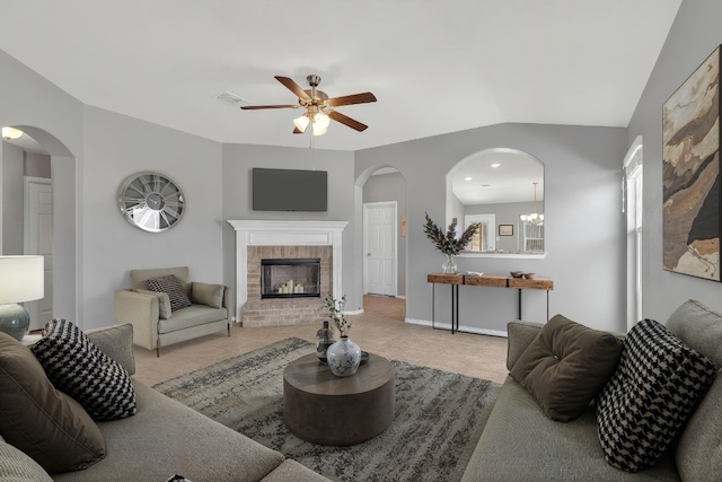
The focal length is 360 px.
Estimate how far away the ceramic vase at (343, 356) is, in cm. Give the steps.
Opposite edges: (343, 335), (343, 377)
Actual span ≈ 25.2 cm
Span in pixels = 377 - 335 = 42 px
Depth = focal length * actual span / span in pixels = 360 * 25.2 / 42 = 216.0 cm
